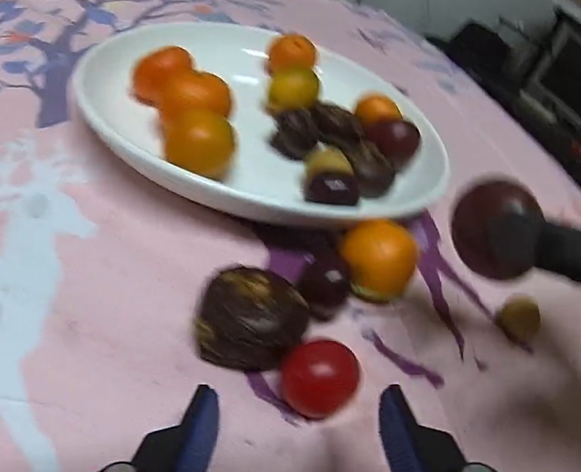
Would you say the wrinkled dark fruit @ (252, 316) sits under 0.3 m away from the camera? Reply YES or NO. YES
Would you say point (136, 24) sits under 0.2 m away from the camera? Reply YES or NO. NO
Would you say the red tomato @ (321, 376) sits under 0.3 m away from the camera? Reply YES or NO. YES
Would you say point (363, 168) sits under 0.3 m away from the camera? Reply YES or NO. YES
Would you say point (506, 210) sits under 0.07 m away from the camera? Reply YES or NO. NO
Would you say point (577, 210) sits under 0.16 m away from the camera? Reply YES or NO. NO
